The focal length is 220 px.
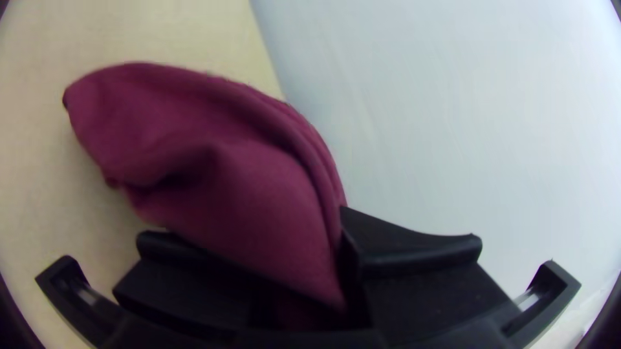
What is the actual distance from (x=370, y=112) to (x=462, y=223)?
0.26 m

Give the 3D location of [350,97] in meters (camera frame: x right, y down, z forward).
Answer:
(0.059, -0.077, 0.326)

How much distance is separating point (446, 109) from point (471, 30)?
13.0 centimetres

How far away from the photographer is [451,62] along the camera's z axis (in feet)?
0.83

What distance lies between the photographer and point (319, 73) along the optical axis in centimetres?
33.2

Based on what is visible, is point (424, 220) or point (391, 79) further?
point (424, 220)

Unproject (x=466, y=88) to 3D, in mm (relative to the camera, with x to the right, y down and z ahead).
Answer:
(223, -86, 255)

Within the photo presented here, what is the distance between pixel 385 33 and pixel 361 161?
20.0cm

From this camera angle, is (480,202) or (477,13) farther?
(480,202)

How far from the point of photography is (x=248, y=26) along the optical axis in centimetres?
29.6

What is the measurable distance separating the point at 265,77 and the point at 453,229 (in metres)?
0.40

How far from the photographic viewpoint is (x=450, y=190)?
304 millimetres

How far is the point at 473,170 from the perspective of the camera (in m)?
0.28

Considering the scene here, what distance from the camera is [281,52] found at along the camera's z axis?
1.118 ft

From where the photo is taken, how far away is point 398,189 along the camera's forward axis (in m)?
0.34

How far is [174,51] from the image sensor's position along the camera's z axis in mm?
175

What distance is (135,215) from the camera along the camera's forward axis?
114mm

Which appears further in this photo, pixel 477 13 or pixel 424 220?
pixel 424 220

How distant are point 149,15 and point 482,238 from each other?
586 millimetres

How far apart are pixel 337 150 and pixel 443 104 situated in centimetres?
18.1

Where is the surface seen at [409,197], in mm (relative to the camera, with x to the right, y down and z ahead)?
(161, 81, 335)
